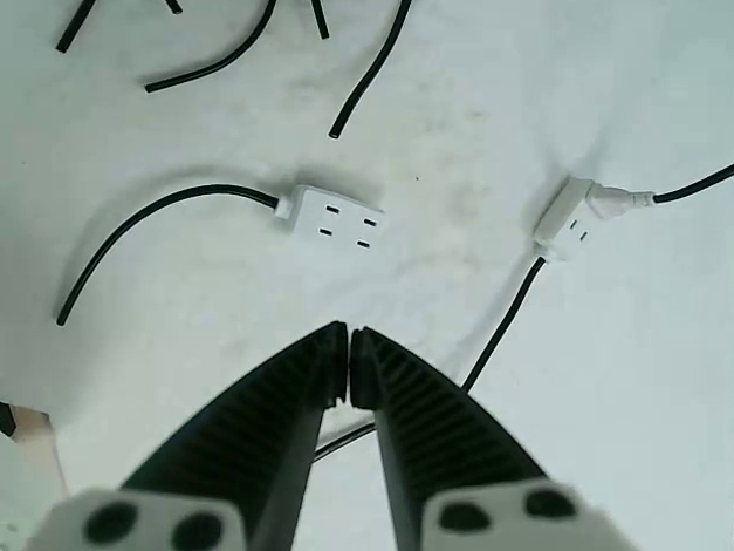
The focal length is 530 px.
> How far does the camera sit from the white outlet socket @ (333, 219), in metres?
0.261
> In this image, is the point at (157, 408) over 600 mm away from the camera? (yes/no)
no
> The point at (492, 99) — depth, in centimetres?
29.9
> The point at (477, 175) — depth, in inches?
12.0
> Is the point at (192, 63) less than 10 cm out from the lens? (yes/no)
no
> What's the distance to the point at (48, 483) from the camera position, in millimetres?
252
